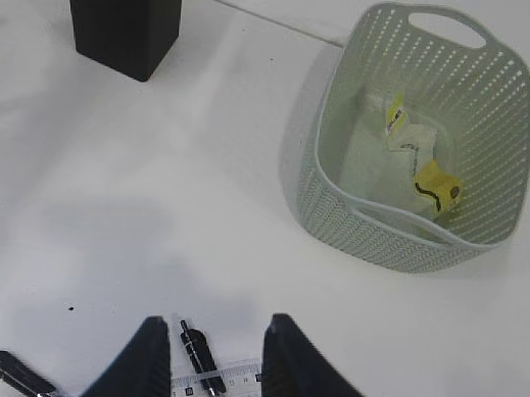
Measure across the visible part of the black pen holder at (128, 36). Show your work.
Real size ≈ 9.0 cm
Edge pixels: (76, 40), (174, 40)
Apparent size = 174 - 76 = 98 px
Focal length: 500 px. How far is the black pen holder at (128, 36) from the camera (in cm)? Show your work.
Distance from the camera = focal length · real size / apparent size = 500 · 9.0 / 98 = 45.9 cm
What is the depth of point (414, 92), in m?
0.487
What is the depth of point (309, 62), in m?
0.506
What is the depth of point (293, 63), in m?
0.503
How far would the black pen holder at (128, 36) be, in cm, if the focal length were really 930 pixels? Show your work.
Distance from the camera = focal length · real size / apparent size = 930 · 9.0 / 98 = 85.4 cm
